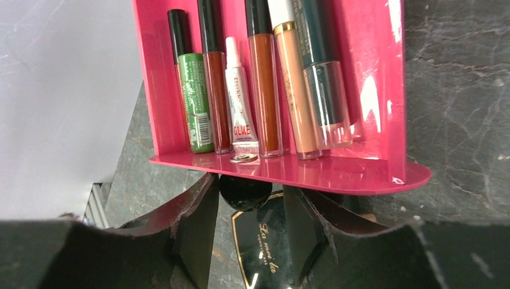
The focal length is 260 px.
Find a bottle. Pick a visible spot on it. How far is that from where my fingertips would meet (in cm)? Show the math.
Where the fingertips would meet: pixel (250, 174), depth ≈ 15.0 cm
Bottle: pixel (261, 41), depth ≈ 13.6 cm
Forward = object depth − fingertip depth = 13.6 − 15.0 = -1.4 cm
Right of the fingertips ≈ 0.6 cm
Down from the fingertips ≈ -7.1 cm
Straight-line distance = √(forward² + right² + down²) = √((-1.4)² + 0.6² + (-7.1)²) = 7.3 cm
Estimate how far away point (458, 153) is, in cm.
12.3
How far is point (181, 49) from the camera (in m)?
0.188
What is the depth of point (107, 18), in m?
0.408
